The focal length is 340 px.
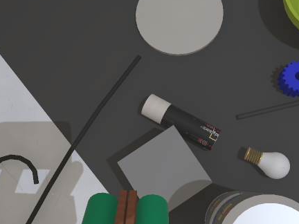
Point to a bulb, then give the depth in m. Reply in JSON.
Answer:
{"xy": [269, 162], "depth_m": 0.276}

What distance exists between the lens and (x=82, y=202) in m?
0.307

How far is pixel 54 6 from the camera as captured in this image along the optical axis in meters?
0.354

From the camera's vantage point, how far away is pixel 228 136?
30.4 centimetres

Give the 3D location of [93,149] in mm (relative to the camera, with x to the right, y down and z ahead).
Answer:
(-52, 35, 316)

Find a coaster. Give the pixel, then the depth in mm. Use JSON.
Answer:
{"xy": [179, 14], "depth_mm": 331}

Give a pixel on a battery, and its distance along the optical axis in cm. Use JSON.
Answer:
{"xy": [180, 122], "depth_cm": 29.1}

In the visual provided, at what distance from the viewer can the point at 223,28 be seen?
1.073 ft

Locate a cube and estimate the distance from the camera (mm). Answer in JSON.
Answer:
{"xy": [165, 169], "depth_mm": 253}

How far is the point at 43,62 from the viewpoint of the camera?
0.341 m

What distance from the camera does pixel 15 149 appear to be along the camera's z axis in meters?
0.325

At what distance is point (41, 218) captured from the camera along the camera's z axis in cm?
30.8

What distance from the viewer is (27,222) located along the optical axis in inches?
11.95
